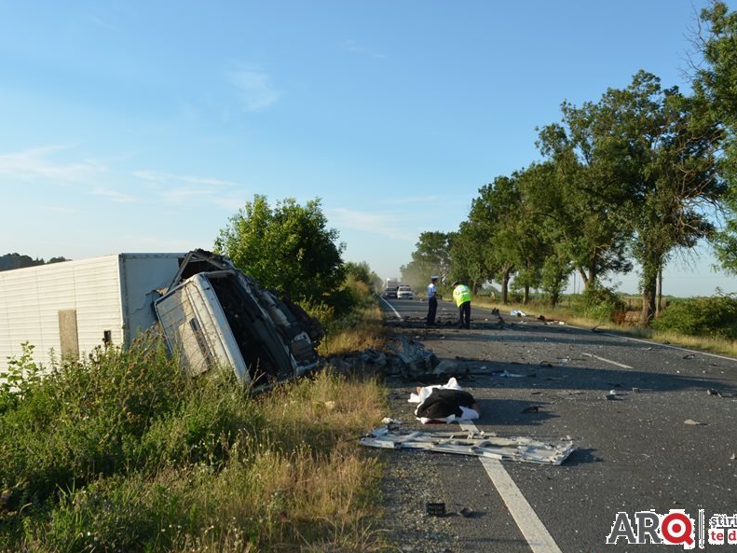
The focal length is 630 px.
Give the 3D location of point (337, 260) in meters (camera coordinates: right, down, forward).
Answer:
(-1.11, -0.56, 22.48)

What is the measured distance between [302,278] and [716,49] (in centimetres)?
1608

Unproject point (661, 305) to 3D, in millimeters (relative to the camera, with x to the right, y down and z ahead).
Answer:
(13636, 1351, 30294)

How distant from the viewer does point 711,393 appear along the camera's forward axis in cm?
1006

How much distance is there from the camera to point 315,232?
21.5 m

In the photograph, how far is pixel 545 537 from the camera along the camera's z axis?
4343mm

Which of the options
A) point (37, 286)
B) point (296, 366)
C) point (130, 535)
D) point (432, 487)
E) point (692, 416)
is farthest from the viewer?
point (37, 286)

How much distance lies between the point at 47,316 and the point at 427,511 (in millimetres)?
9604

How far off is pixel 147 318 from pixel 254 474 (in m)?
5.84

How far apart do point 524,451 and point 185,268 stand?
708 centimetres

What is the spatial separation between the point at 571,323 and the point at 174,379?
84.4 ft

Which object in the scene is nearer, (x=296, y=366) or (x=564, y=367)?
(x=296, y=366)

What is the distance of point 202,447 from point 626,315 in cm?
3111

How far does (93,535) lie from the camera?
389cm

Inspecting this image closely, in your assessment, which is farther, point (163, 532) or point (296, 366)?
point (296, 366)

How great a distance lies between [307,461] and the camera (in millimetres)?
5805

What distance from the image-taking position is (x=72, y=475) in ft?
18.1

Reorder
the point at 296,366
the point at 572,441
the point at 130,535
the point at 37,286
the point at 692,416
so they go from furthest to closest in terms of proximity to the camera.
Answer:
the point at 37,286, the point at 296,366, the point at 692,416, the point at 572,441, the point at 130,535

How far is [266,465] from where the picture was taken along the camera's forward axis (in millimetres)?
5389

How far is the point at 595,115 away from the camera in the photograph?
3056 centimetres

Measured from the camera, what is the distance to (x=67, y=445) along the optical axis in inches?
224

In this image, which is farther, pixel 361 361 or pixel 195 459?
pixel 361 361

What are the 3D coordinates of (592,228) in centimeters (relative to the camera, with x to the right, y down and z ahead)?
(1201, -255, 3484)
